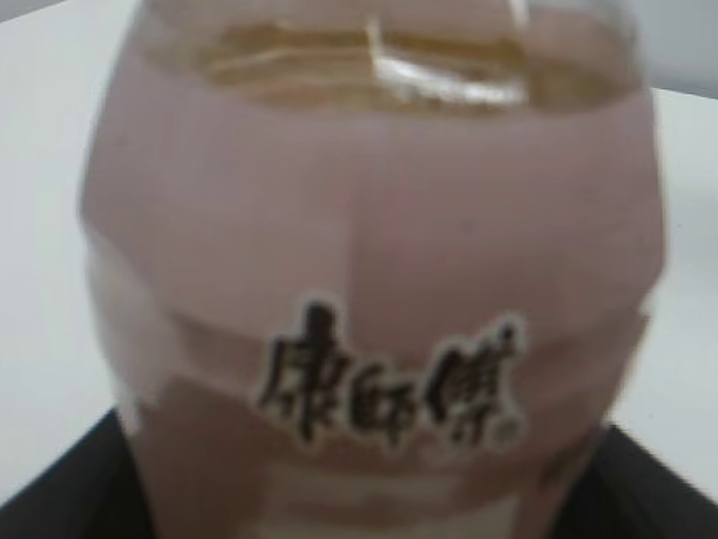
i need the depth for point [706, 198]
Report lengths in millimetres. About 444 millimetres.
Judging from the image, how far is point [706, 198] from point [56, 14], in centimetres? About 50.8 centimetres.
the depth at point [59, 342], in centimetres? About 31.0 centimetres.
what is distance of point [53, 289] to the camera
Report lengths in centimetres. About 33.6 centimetres.
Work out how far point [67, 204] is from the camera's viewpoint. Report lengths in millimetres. About 389 millimetres.
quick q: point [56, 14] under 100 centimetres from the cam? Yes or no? Yes.
